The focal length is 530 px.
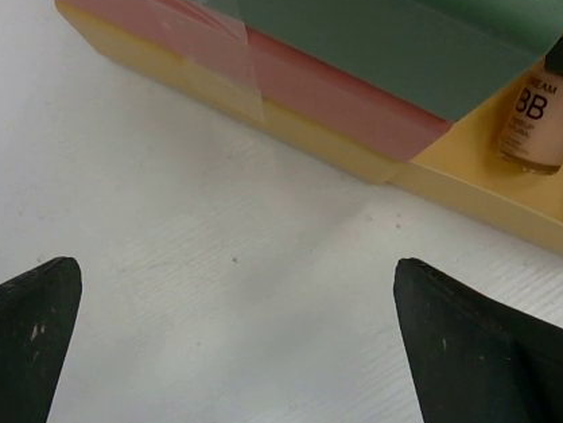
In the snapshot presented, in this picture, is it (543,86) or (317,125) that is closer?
(317,125)

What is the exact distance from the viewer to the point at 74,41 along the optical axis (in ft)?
1.10

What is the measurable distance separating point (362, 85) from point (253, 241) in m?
0.16

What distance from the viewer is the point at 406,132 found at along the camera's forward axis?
0.671ft

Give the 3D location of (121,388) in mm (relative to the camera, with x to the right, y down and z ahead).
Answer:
(-97, 107, 313)

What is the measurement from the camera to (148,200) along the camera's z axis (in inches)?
12.76

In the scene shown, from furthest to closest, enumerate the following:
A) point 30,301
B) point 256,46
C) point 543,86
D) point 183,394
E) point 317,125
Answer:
point 183,394 → point 543,86 → point 317,125 → point 256,46 → point 30,301

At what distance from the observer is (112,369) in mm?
315

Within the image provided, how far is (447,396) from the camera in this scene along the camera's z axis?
11.0 cm

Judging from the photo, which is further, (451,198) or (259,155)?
(259,155)

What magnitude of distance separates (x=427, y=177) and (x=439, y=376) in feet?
0.60

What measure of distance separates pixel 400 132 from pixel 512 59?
3.32 inches

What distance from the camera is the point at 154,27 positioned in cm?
22.3

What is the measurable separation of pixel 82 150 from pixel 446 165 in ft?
0.74

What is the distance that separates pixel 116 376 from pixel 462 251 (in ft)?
0.73

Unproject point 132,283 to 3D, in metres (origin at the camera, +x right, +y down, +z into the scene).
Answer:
(-0.092, 0.044, 0.319)

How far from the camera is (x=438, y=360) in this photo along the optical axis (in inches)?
4.59

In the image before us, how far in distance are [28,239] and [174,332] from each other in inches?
4.29

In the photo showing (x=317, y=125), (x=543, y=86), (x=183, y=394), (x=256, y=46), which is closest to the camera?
(x=256, y=46)

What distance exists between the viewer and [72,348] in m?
0.32

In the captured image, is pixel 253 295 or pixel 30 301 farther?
pixel 253 295

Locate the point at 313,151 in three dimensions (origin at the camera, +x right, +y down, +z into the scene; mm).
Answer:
(18, -35, 311)

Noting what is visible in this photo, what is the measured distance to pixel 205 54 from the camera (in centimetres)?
22.7
